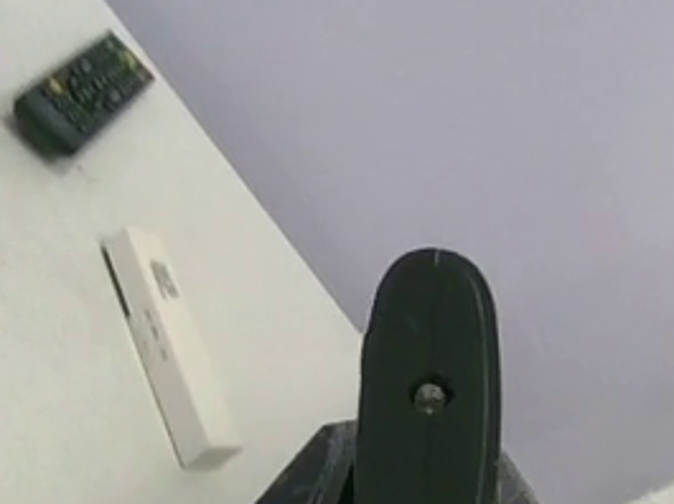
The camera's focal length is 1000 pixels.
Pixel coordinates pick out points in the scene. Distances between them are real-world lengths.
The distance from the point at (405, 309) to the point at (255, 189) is 76.2 centimeters.
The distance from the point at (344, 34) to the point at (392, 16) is 4.2 centimeters.
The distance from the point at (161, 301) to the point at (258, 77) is 30.0 centimeters.
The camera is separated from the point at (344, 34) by 81.3 centimeters.
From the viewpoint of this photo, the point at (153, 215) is 69.2 centimeters away.
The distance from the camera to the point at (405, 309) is 10.5 centimeters.
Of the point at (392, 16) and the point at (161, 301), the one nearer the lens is the point at (161, 301).
